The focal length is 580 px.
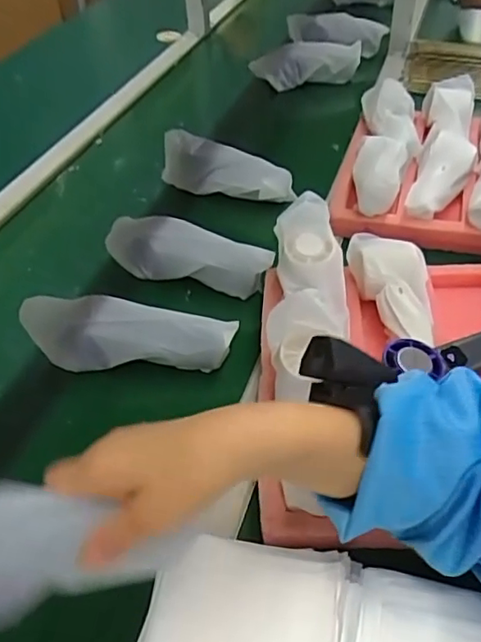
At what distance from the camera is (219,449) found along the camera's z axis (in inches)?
12.16

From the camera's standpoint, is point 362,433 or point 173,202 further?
point 173,202

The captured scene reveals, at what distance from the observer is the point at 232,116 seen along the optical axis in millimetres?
1126

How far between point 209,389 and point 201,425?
0.947 feet

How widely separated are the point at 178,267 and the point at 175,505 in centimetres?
39.9

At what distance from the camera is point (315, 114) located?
1127 millimetres

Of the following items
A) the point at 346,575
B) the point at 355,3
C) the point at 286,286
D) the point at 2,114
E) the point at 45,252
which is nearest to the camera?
the point at 346,575

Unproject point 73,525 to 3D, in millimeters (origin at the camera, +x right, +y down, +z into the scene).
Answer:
(-90, 113, 308)

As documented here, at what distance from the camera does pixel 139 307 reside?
576mm

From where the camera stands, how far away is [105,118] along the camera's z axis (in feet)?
2.93

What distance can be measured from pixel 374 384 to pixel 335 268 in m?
0.24

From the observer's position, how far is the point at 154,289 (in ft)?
2.28

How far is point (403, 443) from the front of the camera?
0.33 m

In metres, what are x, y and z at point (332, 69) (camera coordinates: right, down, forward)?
(0.168, -0.433, 1.085)

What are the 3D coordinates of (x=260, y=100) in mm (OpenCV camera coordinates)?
(41, -386, 1110)

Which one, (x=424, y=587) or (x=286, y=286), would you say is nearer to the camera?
(x=424, y=587)

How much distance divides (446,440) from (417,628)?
0.13m

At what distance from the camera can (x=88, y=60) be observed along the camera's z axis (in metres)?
1.42

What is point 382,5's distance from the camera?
146.5 cm

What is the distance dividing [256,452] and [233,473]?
17 millimetres

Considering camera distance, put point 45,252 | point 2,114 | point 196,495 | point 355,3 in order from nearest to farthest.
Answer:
point 196,495
point 45,252
point 2,114
point 355,3

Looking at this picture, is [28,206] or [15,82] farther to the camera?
[15,82]

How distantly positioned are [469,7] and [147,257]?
41.08 inches
